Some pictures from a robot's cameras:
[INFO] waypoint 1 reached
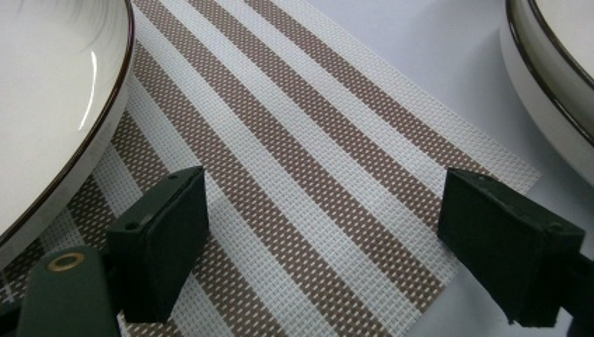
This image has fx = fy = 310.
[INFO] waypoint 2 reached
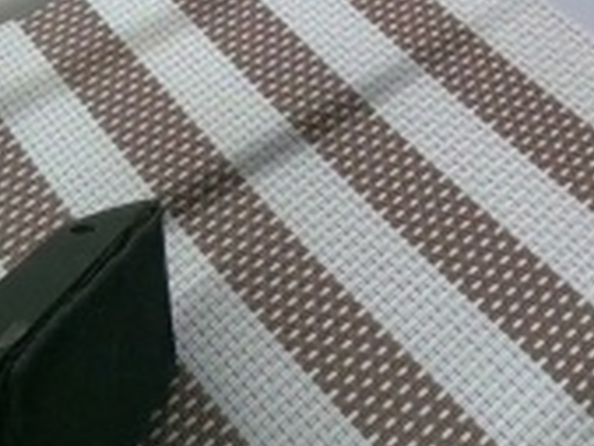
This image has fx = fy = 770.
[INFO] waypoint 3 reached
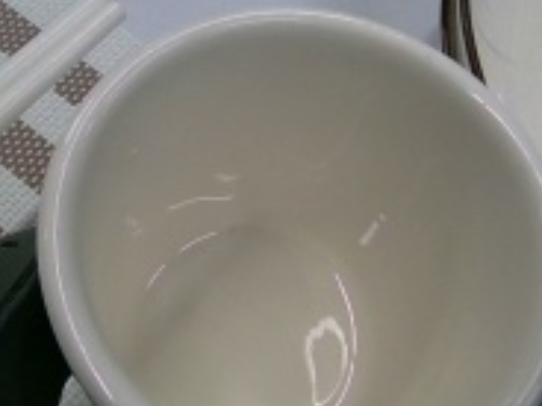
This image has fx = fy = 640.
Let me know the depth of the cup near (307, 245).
11.5 cm
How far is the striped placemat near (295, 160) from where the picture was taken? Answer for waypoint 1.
11.4 cm
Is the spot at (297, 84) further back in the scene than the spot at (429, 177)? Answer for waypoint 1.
Yes
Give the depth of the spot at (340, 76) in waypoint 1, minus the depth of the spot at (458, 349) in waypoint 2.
3.6 cm
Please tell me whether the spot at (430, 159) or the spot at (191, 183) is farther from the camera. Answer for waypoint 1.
The spot at (430, 159)
